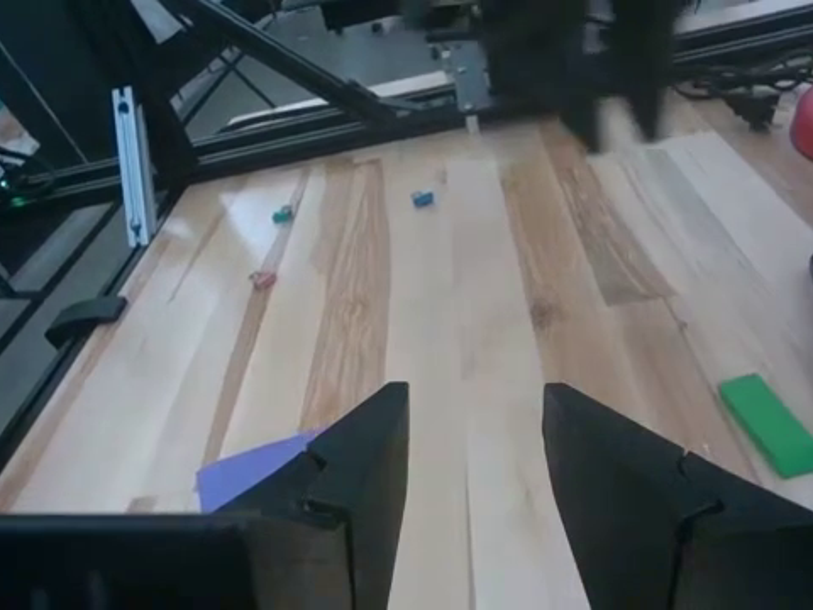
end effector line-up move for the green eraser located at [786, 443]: 14 centimetres to the right, then 8 centimetres down
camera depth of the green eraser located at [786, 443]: 23 centimetres
